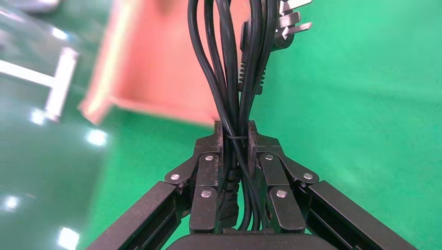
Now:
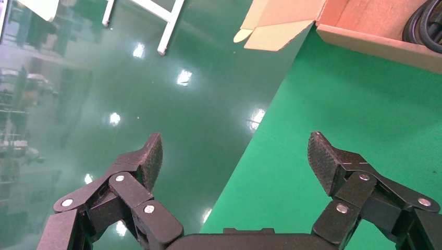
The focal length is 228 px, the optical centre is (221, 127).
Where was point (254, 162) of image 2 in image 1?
[101, 217]
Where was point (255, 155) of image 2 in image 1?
[101, 211]
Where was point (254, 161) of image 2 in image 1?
[101, 217]
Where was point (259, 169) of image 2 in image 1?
[106, 223]
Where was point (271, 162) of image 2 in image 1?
[113, 213]
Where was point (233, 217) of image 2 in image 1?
out of view
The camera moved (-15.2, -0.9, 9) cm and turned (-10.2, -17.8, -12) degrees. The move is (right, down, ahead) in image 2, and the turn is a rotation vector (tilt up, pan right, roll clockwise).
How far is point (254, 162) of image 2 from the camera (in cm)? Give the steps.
Match in image 1: (101, 217)
Lens distortion: small
With the camera's turn undone = (101, 217) rotated by (10.2, 17.8, 12) degrees = (174, 150)
Parallax in x = 174 - 254 = -80 px
Pixels from centre = 174 - 221 = -47 px
Depth = (focal length × move right - pixels from centre × move ahead) / parallax = (228 × (-15.2) - (-47) × 9) / (-80) = (-3465.6 - (-423)) / (-80) = -3042.6 / (-80) = 38.0 cm
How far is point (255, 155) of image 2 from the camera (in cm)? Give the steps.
Match in image 1: (101, 211)
Lens distortion: small
With the camera's turn undone = (101, 211) rotated by (10.2, 17.8, 12) degrees = (175, 145)
Parallax in x = 175 - 255 = -80 px
Pixels from centre = 175 - 221 = -46 px
Depth = (focal length × move right - pixels from centre × move ahead) / parallax = (228 × (-15.2) - (-46) × 9) / (-80) = (-3465.6 - (-414)) / (-80) = -3051.6 / (-80) = 38.1 cm
